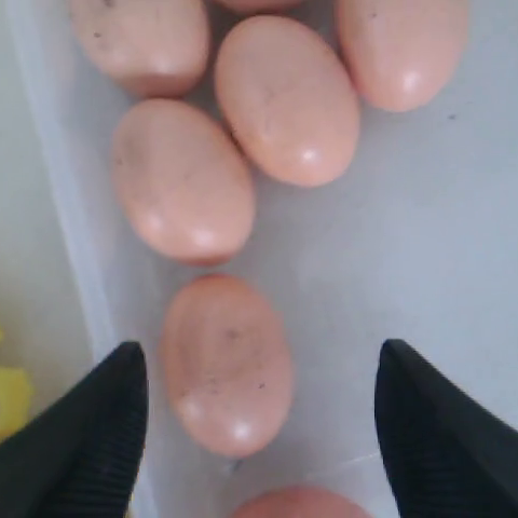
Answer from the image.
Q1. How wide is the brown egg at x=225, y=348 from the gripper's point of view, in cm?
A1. 3.9 cm.

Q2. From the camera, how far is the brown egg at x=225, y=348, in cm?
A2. 16.0 cm.

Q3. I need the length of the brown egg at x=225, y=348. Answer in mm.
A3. 56 mm.

